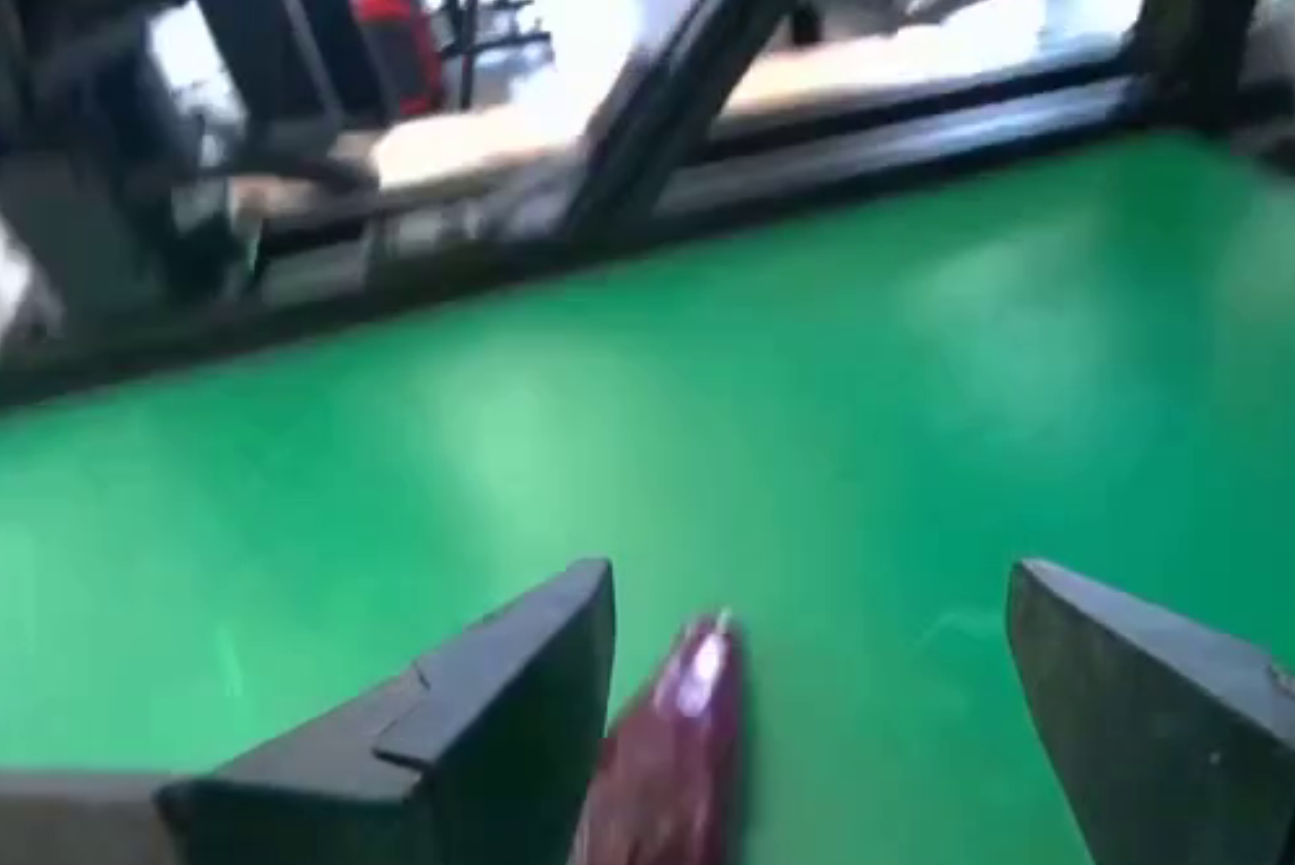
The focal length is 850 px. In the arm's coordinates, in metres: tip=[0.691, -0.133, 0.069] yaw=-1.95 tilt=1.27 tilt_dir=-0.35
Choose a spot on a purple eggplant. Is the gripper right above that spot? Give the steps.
Purple eggplant: at (660, 809)
Where the gripper would land: (827, 812)
Gap right in the picture ≈ -0.025 m
Gap up in the picture ≈ -0.009 m
Picture right, in the arm's axes = (cos(yaw), sin(yaw)) = (cos(-1.95), sin(-1.95)) = (-0.370, -0.929)
Picture up, in the arm's axes = (-sin(yaw), cos(yaw)) = (0.929, -0.370)
Move = gap right × picture right + gap up × picture up = -0.025 × (-0.370, -0.929) + (-0.009) × (0.929, -0.370) = (0.001, 0.027) m
New position = tip + move = (0.691, -0.133) + (0.001, 0.027) = (0.692, -0.106) m
Distance to move = √(0.001² + 0.027²) = 0.027 m
Lined up (within 0.02 m)? 0.027 ≥ 0.02, so no
